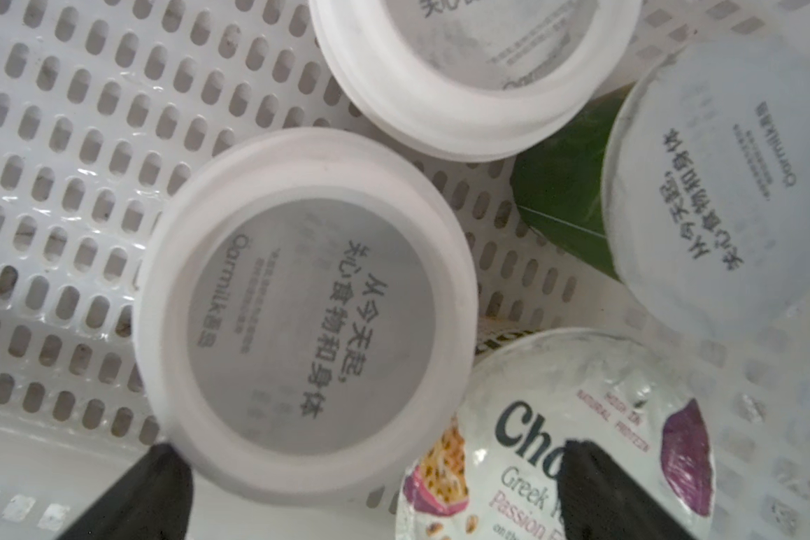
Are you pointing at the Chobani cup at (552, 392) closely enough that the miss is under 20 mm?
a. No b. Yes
a
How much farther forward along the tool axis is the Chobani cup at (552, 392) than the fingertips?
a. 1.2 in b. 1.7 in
a
